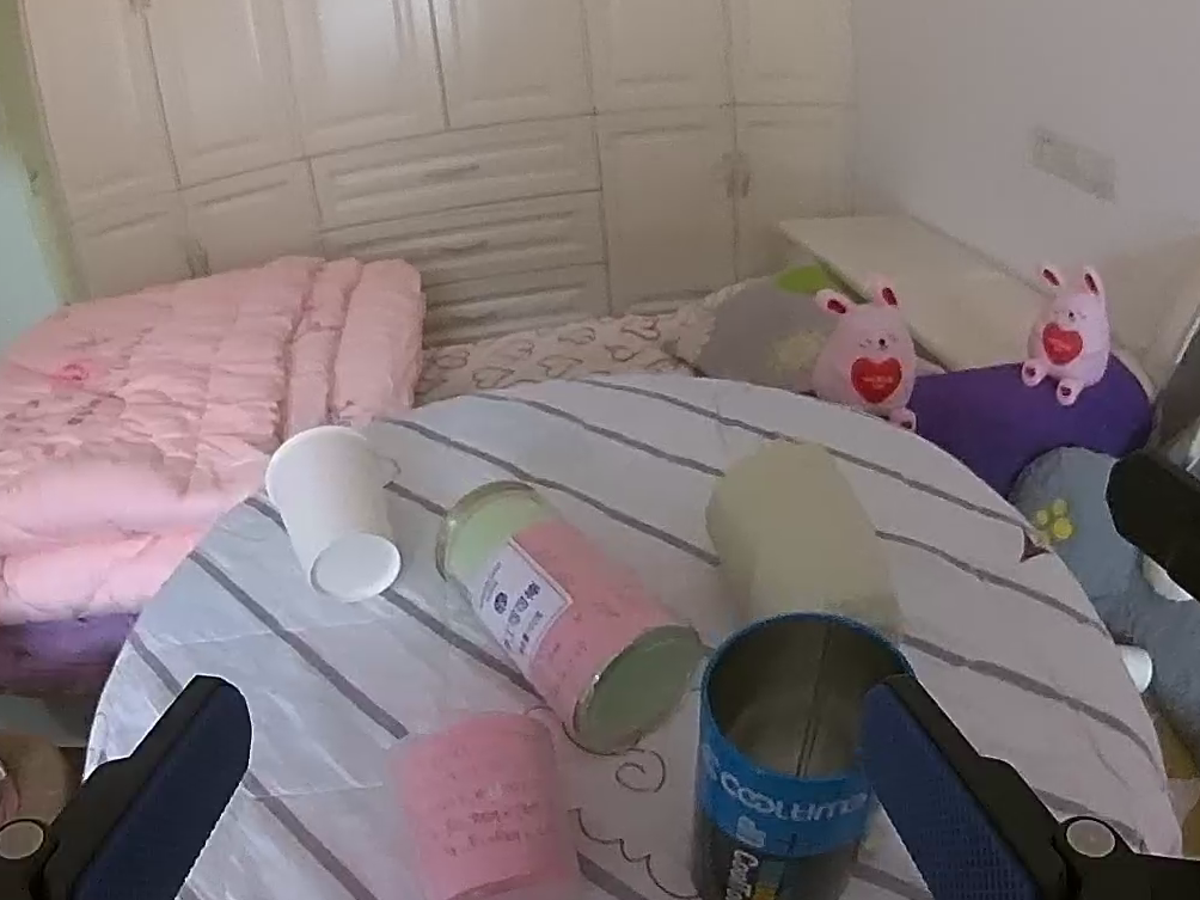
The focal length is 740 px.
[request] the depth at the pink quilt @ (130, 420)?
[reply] 98.3 centimetres
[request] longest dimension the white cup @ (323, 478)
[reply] 10.2 centimetres
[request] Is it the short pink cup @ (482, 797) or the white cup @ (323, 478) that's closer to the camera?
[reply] the short pink cup
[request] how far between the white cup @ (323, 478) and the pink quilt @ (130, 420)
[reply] 77.6 centimetres
